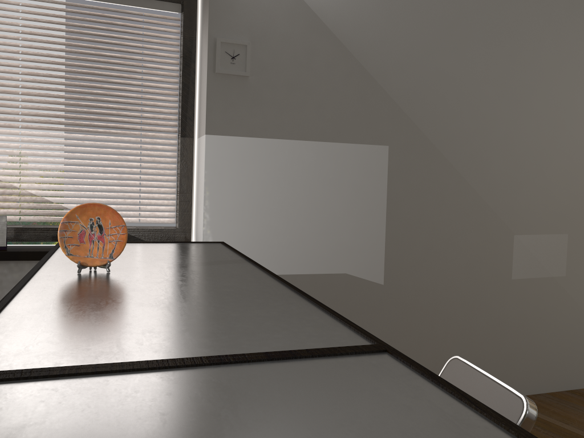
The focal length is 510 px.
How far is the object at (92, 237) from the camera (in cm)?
142.5
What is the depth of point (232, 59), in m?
2.668
